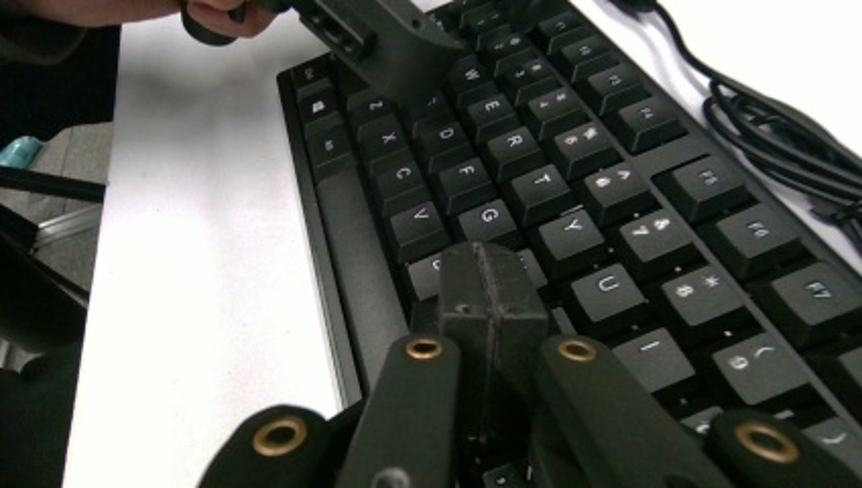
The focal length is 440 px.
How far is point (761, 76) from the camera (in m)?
0.168
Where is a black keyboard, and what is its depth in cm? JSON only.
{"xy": [551, 161], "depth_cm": 14.3}
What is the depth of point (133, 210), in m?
0.190
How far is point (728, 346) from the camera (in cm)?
9.9
